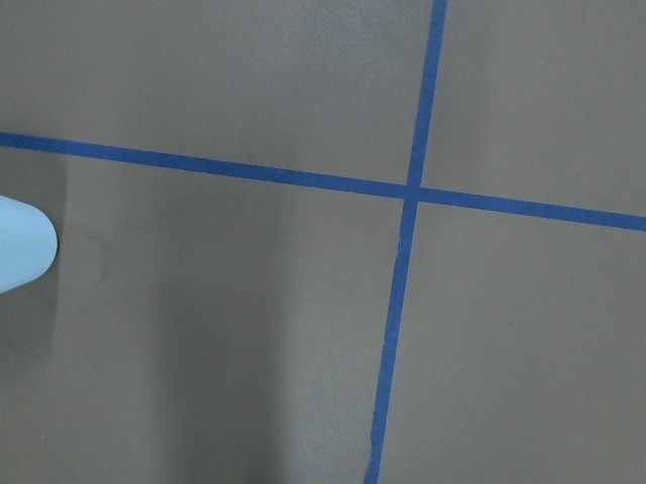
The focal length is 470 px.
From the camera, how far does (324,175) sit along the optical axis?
332 mm

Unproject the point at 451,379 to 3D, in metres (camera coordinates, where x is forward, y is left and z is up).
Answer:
(0.340, -0.094, -0.102)

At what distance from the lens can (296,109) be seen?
330 mm

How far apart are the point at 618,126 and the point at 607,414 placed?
210 mm

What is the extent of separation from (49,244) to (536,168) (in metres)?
0.346

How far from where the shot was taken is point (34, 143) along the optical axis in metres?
0.331

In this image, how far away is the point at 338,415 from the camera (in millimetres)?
341

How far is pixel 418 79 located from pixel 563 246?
15.9 centimetres

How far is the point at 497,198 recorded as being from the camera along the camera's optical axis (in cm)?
33.3

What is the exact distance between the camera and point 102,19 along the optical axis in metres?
0.327

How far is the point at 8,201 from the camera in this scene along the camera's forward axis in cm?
29.7

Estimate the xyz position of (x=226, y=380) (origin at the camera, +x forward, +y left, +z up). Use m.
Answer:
(0.339, 0.070, -0.102)

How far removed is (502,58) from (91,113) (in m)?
0.294

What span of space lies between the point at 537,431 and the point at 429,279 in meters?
0.138

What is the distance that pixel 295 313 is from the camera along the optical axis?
1.106 ft

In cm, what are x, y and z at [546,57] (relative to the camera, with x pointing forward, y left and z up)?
(32.9, -15.8, 12.9)

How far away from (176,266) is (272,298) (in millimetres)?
73

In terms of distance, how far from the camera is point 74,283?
0.336 metres
